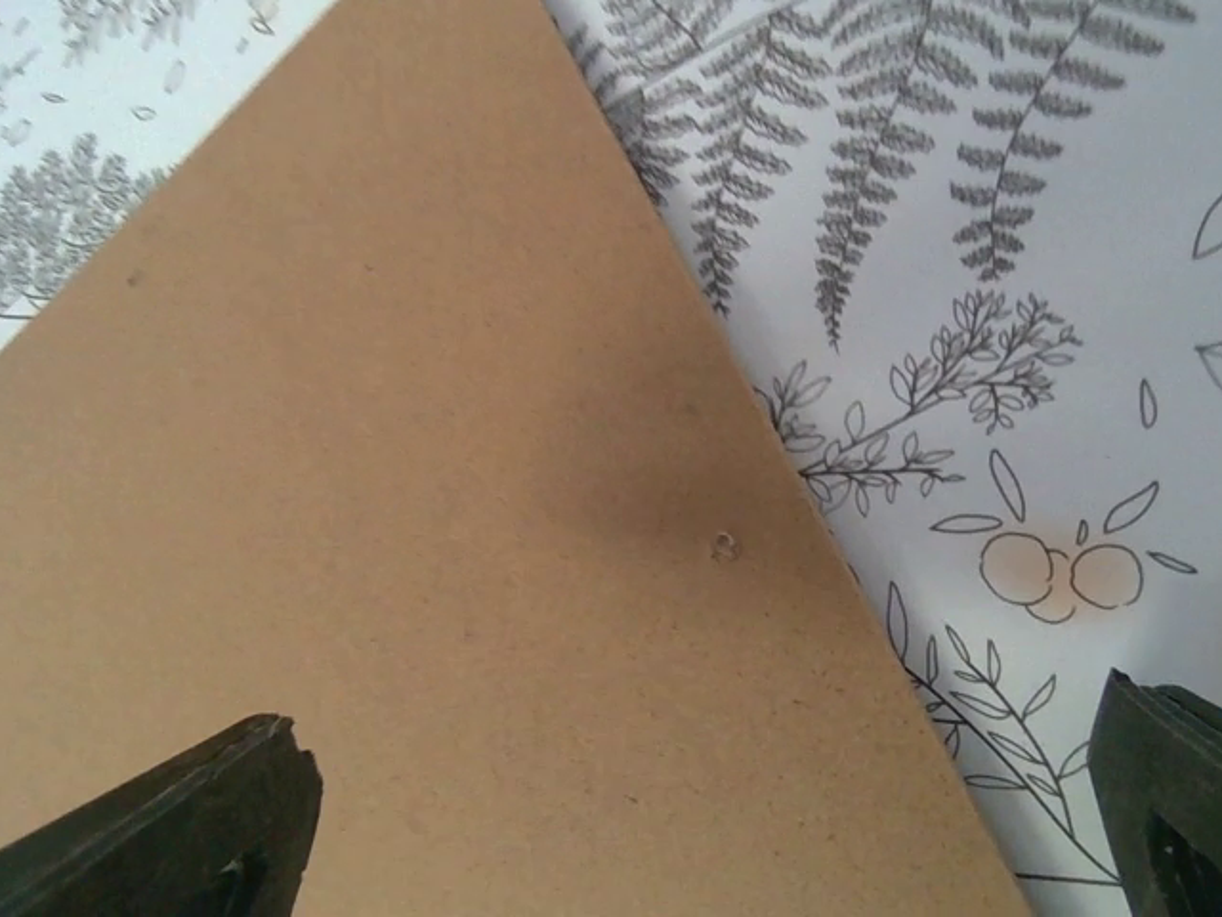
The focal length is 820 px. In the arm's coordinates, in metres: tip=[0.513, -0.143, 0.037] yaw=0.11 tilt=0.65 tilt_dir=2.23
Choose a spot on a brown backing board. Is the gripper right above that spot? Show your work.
Brown backing board: pixel (331, 486)
Spot straight below the gripper: (761, 722)
Gap right in the image ≈ -0.083 m
Gap up in the image ≈ 0.036 m
Image right, in the arm's axes = (cos(yaw), sin(yaw)) = (cos(0.11), sin(0.11)) = (0.994, 0.110)
Image up, in the arm's axes = (-sin(yaw), cos(yaw)) = (-0.110, 0.994)
Move = gap right * image right + gap up * image up = -0.083 * (0.994, 0.110) + 0.036 * (-0.110, 0.994) = (-0.086, 0.027) m
Target = tip + move = (0.513, -0.143) + (-0.086, 0.027) = (0.427, -0.116) m
Distance to move = sqrt((-0.086)^2 + 0.027^2) = 0.090 m
Lined up (within 0.02 m)? 0.090 >= 0.02, so no
